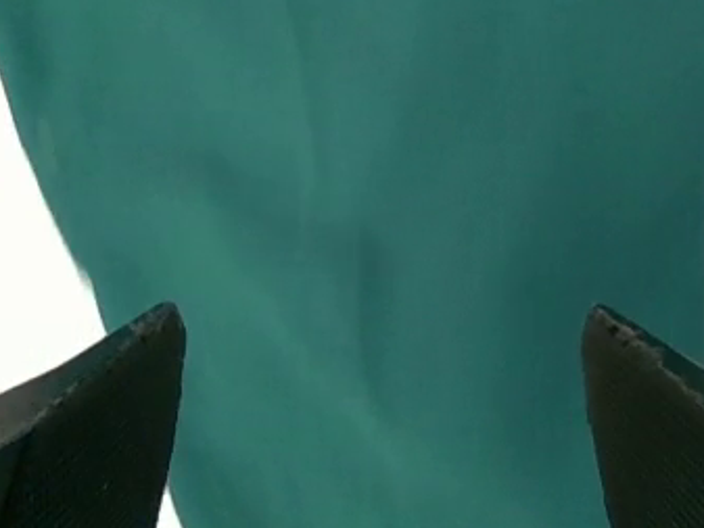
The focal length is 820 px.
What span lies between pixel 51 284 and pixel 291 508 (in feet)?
0.531

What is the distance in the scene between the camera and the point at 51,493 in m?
0.092

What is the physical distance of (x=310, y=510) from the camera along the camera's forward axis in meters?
0.320

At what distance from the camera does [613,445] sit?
0.135 metres

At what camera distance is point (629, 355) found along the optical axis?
132 mm

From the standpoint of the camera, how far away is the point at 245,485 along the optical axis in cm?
33.2

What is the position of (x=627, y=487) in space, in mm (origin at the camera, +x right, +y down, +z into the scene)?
(44, 35, 128)

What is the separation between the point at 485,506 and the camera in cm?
28.4

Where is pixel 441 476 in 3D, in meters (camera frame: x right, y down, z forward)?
(0.032, 0.075, 0.289)

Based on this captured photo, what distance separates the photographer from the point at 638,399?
12.5 centimetres

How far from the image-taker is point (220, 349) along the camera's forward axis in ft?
1.072

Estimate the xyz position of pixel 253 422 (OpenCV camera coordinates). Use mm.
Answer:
(-39, 63, 326)

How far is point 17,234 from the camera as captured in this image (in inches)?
15.91
